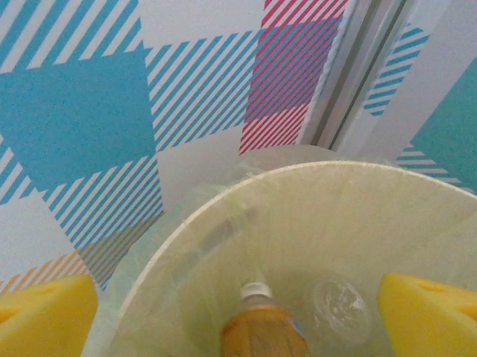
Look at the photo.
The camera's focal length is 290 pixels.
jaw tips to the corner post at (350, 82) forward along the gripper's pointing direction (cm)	22.8
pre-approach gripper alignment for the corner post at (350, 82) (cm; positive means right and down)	[+11.3, -3.3]
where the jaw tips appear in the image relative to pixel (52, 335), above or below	above
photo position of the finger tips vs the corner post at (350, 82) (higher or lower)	lower
